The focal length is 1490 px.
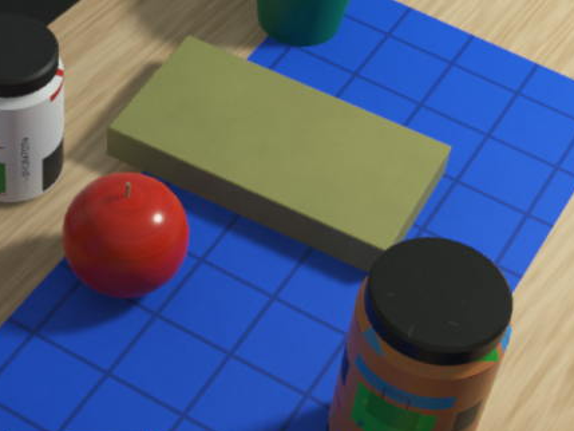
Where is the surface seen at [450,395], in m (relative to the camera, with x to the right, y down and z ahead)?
(0.081, 0.090, 0.743)

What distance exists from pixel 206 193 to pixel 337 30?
0.196 metres

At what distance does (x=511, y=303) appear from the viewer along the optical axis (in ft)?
2.443

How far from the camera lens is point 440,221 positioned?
967 mm

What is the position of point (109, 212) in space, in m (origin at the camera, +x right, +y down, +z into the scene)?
(-0.102, -0.002, 0.851)

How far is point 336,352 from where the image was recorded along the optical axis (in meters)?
0.887

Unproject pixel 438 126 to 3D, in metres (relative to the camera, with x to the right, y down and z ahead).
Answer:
(0.104, -0.061, 1.026)

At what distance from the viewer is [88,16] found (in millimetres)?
1063

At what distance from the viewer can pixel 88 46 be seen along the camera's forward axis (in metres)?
1.042

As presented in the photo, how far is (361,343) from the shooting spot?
0.749 metres

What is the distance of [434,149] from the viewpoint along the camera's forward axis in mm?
973

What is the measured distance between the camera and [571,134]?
103.6 cm

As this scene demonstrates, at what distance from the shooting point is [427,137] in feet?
3.215
